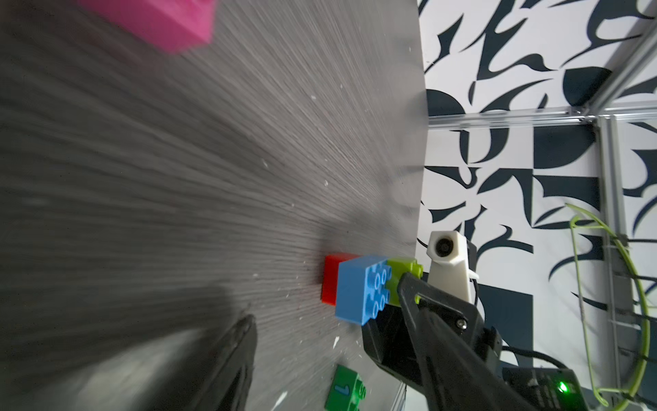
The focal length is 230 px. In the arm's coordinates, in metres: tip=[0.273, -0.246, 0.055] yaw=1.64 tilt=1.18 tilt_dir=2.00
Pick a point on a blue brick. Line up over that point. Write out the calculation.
Blue brick: pixel (359, 292)
Where the gripper would land: (257, 303)
Error right in the image ~ 0.044 m
Error up in the image ~ -0.009 m (measured in the arm's xy plane; from this camera angle, the point appears above the landing spot)
Image right, in the arm's axes = (cos(yaw), sin(yaw)) = (cos(1.64), sin(1.64)) = (-0.069, 0.998)
Image up, in the arm's axes = (-sin(yaw), cos(yaw)) = (-0.998, -0.069)
Move = error right * image right + error up * image up = 0.044 * (-0.069, 0.998) + (-0.009) * (-0.998, -0.069) = (0.006, 0.045) m
Target = tip + move = (0.273, -0.246) + (0.006, 0.045) = (0.279, -0.201) m
Length of the move = sqrt(0.006**2 + 0.045**2) = 0.045 m
Lined up to begin with (within 0.02 m)? 0.045 >= 0.02, so no
